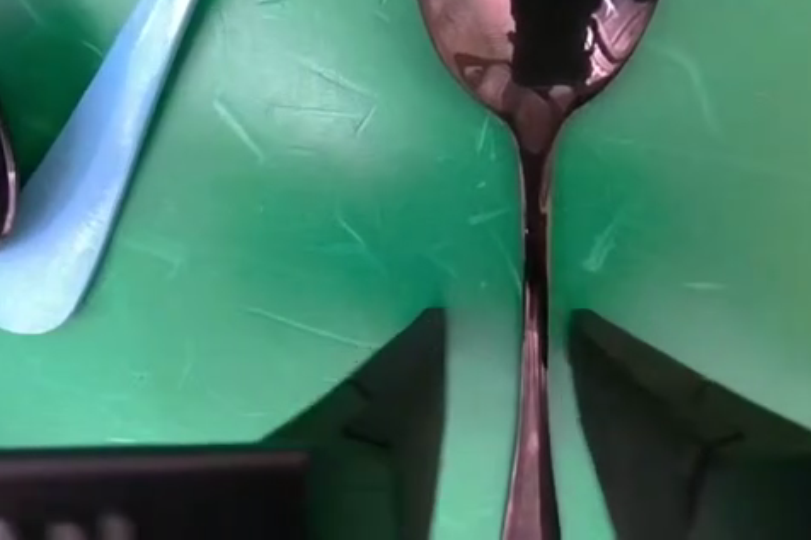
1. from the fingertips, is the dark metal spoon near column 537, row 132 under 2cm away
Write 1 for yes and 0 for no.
0
